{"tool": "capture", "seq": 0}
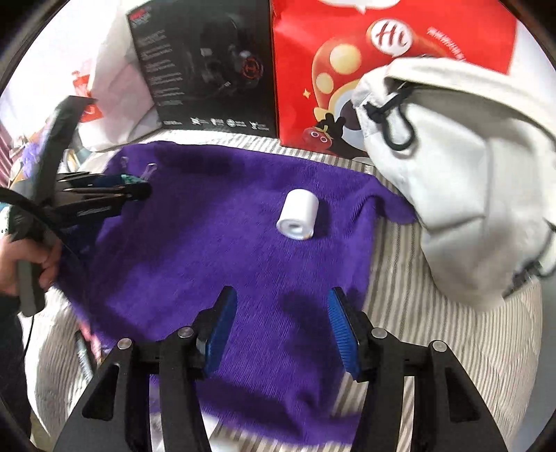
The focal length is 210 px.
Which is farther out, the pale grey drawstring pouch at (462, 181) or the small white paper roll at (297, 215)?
The small white paper roll.
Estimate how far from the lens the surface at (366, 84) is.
11.7 centimetres.
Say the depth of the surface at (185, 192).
21.2 centimetres.
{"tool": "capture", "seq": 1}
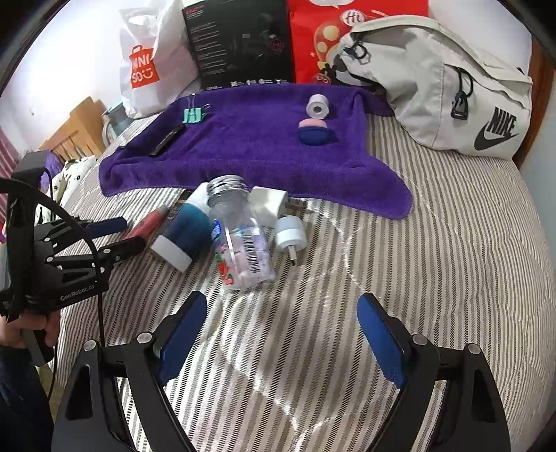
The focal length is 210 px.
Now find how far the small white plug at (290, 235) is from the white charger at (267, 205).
3.4 centimetres.
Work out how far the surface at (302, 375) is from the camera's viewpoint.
11.9 centimetres.
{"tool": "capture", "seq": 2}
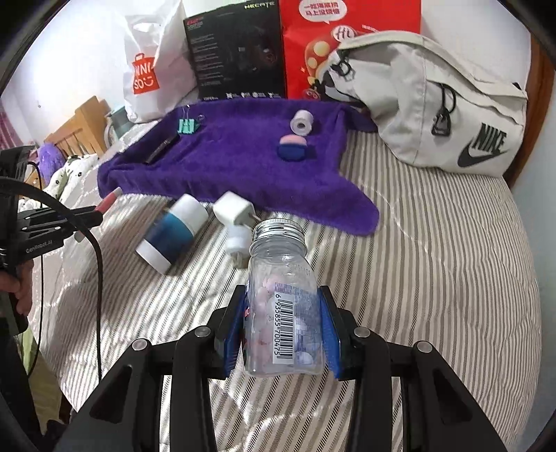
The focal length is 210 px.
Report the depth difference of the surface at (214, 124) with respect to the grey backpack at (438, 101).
17.0 centimetres.
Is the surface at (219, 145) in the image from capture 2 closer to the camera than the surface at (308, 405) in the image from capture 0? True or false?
False.
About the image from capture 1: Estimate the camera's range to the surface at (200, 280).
16.4 centimetres.
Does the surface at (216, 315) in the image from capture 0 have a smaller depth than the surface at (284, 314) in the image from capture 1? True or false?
True.
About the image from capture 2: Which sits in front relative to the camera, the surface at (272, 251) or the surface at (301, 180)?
The surface at (272, 251).
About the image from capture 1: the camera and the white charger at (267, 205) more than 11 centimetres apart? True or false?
True.
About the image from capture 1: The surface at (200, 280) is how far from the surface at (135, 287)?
7.5 centimetres.
